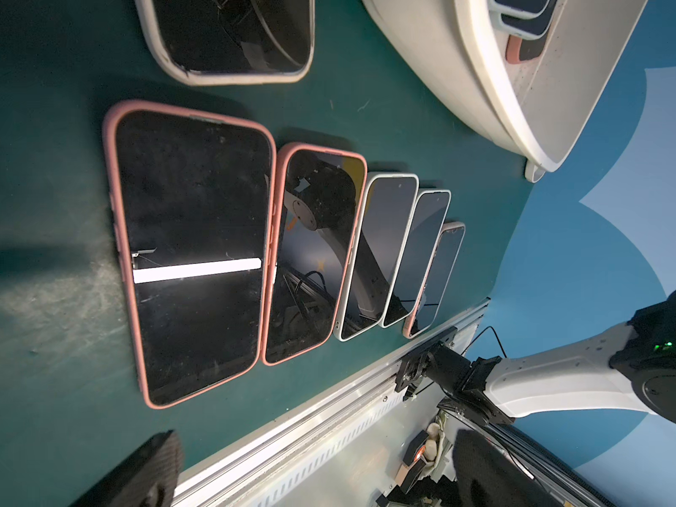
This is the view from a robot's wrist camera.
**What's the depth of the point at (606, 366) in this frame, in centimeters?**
27.5 centimeters

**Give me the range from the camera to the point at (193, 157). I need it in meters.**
0.125 meters

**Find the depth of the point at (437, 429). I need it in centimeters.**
79.5 centimeters

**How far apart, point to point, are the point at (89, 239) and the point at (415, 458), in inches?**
34.4 inches

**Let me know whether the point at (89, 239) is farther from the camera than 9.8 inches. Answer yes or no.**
no

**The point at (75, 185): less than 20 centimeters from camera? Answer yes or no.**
yes

